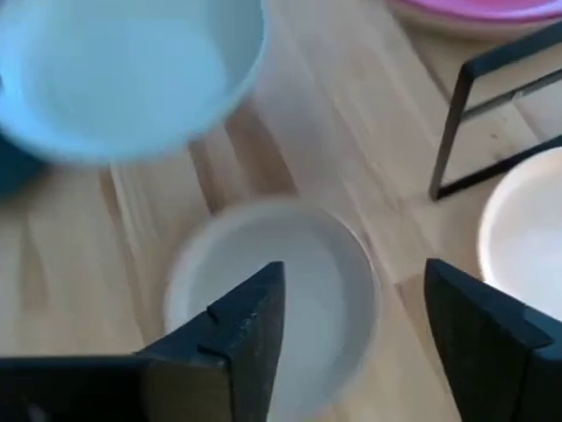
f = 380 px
Work out whether the beige plate seen at (320, 293) or the spot at pixel (526, 392) is the more distant one. Reply in plain English.

It would be the beige plate seen at (320, 293).

What is the distance between the camera and the spot at pixel (137, 257)? Reply in plain English.

It's roughly 39.1 cm from the lens.

the spot at pixel (90, 157) further from lens than the spot at pixel (264, 175)

no

The spot at pixel (370, 28) is how far from the camera? Reply in plain English.

It's 40.4 cm away.

Estimate how far from the lens the spot at pixel (247, 108) is. Reply in plain English.

Looks like 41.2 cm.

